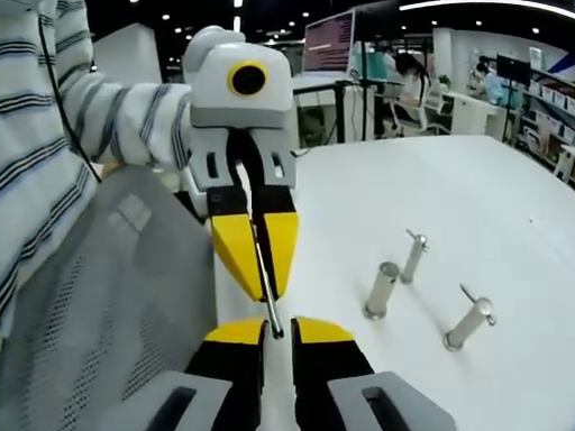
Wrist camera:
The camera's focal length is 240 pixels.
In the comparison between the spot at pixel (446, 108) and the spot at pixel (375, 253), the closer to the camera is the spot at pixel (375, 253).
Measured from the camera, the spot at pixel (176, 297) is 23.0 cm away.
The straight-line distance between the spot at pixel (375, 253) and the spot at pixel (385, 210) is 10.6 cm.
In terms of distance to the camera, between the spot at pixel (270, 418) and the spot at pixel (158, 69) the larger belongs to the spot at pixel (158, 69).
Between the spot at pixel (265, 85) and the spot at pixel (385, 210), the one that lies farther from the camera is the spot at pixel (385, 210).
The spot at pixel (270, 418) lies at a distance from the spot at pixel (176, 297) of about 15.9 cm.
